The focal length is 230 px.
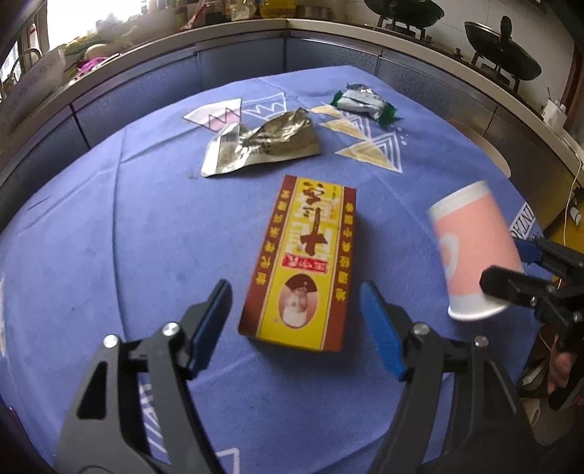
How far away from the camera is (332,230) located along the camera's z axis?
150mm

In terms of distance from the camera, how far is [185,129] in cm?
24.8

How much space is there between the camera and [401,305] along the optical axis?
0.488ft

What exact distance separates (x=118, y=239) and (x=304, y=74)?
1.359ft

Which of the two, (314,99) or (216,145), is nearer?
(216,145)

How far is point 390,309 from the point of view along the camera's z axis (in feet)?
0.289

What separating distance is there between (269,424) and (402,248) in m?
0.165

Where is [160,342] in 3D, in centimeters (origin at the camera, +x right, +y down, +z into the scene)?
(-4.8, 4.0, 6.3)

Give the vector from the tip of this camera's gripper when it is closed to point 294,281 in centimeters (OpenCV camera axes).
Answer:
(0.0, -0.5, 0.0)

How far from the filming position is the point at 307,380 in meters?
0.118

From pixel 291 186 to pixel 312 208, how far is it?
0.078 feet

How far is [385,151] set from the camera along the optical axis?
235mm

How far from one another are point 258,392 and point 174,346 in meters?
0.076

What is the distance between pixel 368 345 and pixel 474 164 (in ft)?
0.982

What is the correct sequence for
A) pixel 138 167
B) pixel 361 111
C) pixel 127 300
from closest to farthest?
pixel 127 300 → pixel 138 167 → pixel 361 111

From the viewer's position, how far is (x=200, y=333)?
0.073 meters

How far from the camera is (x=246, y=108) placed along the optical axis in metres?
0.260

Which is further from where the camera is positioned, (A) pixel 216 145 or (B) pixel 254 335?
(A) pixel 216 145

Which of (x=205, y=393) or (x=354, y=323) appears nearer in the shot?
(x=205, y=393)

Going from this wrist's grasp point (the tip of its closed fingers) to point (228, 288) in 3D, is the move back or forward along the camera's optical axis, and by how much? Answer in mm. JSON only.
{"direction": "back", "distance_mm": 22}

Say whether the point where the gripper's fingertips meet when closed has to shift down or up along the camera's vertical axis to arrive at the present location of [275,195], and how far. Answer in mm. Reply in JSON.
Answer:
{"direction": "up", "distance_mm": 67}

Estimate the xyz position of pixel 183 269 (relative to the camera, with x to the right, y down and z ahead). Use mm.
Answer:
(-83, 28, 151)

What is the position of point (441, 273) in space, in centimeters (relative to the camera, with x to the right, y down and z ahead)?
(12.7, 3.6, 16.5)

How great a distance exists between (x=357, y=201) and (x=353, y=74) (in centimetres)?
35.2

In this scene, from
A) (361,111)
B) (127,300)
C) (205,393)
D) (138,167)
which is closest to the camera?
(205,393)

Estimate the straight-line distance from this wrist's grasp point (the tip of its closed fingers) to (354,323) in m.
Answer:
0.049

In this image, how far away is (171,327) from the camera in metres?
0.070
